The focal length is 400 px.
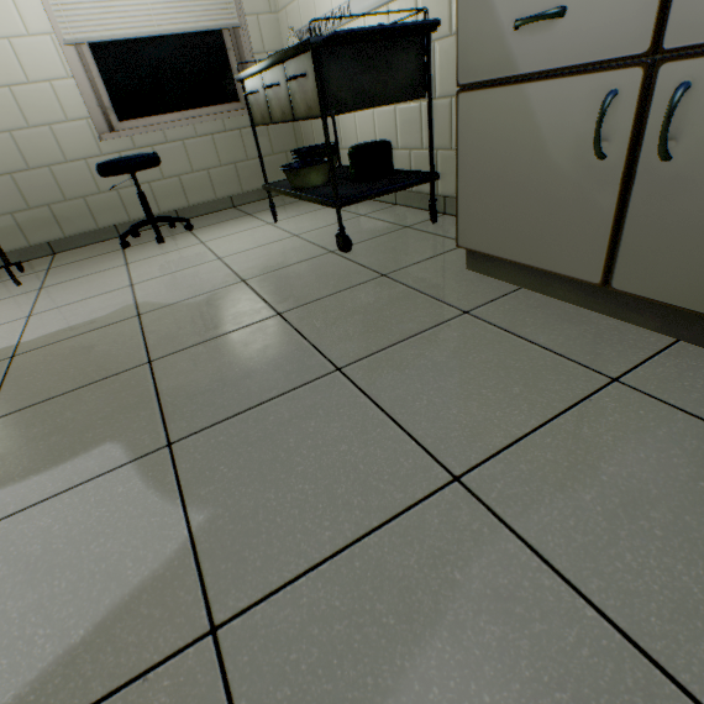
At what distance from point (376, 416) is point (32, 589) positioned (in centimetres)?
76

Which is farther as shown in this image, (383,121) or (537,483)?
(383,121)

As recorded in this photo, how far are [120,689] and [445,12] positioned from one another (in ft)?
8.62

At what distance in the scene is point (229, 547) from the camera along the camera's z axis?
0.74 meters

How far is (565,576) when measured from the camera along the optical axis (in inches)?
24.4

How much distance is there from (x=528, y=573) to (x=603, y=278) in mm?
873

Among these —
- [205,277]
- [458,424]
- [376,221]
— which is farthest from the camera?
[376,221]

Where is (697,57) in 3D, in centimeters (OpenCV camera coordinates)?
(69, -59, 81)

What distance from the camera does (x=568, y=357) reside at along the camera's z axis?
1077mm

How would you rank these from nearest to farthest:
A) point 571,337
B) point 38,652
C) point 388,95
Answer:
point 38,652 → point 571,337 → point 388,95

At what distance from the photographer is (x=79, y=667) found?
60 centimetres

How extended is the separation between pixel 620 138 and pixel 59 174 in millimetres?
3576

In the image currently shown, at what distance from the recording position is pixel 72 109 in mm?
2832

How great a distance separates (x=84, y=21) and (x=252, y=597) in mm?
3732

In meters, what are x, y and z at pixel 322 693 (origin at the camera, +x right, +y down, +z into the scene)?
(-0.04, 0.46, 0.53)

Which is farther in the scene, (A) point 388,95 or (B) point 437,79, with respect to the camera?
(B) point 437,79

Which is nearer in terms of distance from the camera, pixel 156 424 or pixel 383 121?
pixel 156 424

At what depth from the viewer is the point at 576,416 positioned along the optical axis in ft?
2.94

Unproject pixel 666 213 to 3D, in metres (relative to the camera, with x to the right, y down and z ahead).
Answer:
(0.74, -0.33, 0.96)

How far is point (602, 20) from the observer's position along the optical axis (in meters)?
0.92

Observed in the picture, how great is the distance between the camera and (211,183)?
3.49 meters

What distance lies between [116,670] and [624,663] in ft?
2.36

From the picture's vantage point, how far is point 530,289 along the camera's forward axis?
1428 millimetres
